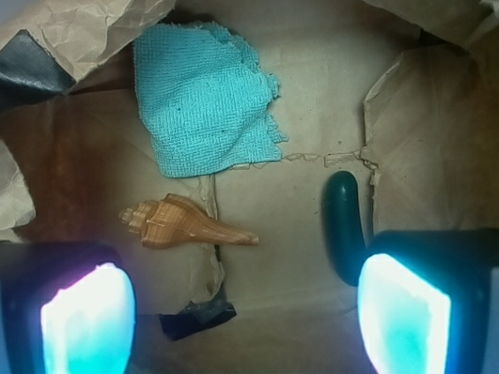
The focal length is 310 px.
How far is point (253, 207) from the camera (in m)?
0.206
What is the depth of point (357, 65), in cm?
19.8
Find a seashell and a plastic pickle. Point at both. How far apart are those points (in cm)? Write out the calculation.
Seashell: at (185, 224), depth ~ 18.1 cm
Plastic pickle: at (342, 222), depth ~ 18.9 cm
Offset in the image plane ~ 9.5 cm
Depth offset = 18.9 - 18.1 = 0.8 cm
Distance = sqrt(offset in the image plane**2 + depth offset**2) = sqrt(9.5**2 + 0.8**2) = 9.5 cm
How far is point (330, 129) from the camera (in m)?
0.203
